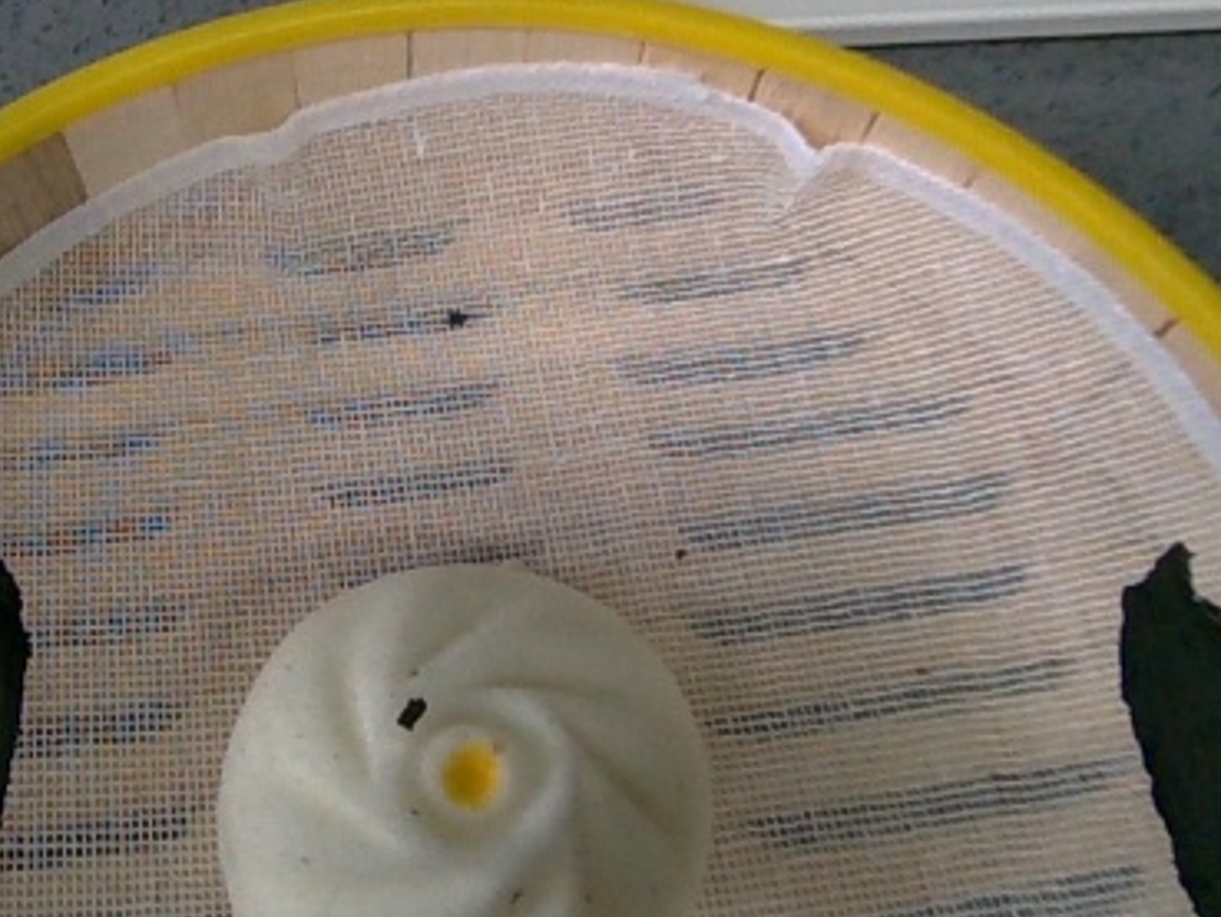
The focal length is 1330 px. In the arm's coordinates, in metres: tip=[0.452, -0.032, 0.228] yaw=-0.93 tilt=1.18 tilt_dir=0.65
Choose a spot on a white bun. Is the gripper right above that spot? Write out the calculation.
White bun: at (458, 822)
Where the gripper would land: (528, 811)
Offset right in the image ≈ -0.007 m
Offset up in the image ≈ -0.001 m
Image right, in the arm's axes = (cos(yaw), sin(yaw)) = (cos(-0.93), sin(-0.93)) = (0.598, -0.802)
Image up, in the arm's axes = (-sin(yaw), cos(yaw)) = (0.802, 0.598)
Move = offset right * image right + offset up * image up = -0.007 * (0.598, -0.802) + (-0.001) * (0.802, 0.598) = (-0.005, 0.005) m
Goal = tip + move = (0.452, -0.032) + (-0.005, 0.005) = (0.447, -0.027) m
Length of the move = sqrt((-0.005)^2 + 0.005^2) = 0.007 m
Lined up (within 0.02 m)? 0.007 < 0.02, so yes
